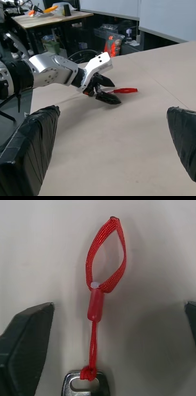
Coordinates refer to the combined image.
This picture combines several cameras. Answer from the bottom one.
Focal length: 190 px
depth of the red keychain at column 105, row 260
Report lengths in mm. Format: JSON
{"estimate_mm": 111}
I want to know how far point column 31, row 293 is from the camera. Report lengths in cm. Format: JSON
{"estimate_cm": 11.3}
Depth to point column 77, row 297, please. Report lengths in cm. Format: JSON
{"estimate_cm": 10.8}
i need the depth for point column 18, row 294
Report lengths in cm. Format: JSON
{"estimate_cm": 11.4}
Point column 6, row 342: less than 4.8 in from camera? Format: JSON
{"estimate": true}
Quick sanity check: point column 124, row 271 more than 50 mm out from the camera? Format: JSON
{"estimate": true}
